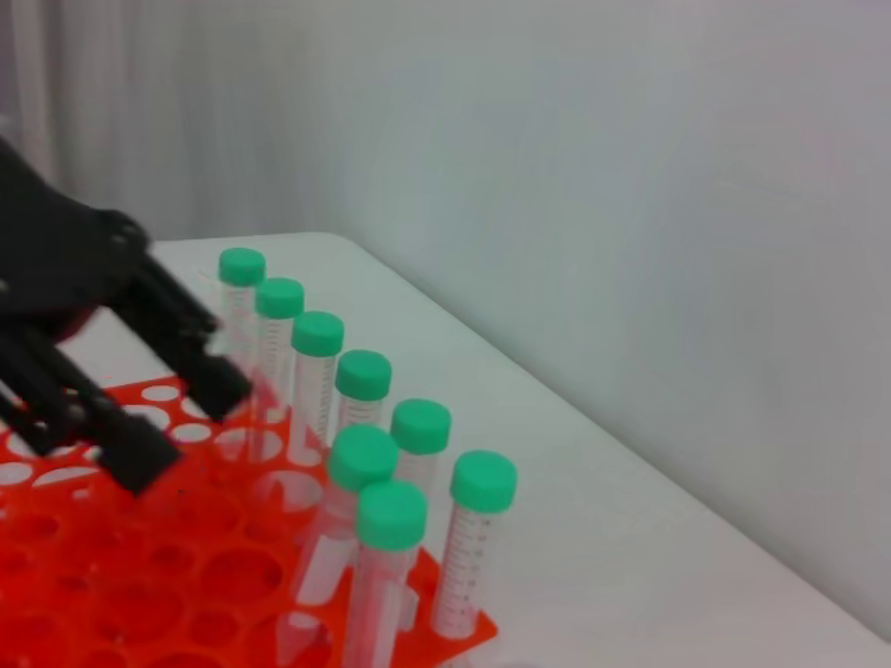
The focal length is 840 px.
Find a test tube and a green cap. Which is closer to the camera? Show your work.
Test tube: at (487, 490), depth ≈ 27.2 cm
Green cap: at (387, 532), depth ≈ 24.4 cm
Comparison: 24.4 < 27.2
Answer: green cap
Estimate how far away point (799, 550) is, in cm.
43.5
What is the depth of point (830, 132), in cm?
38.3
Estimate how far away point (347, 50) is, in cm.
69.1
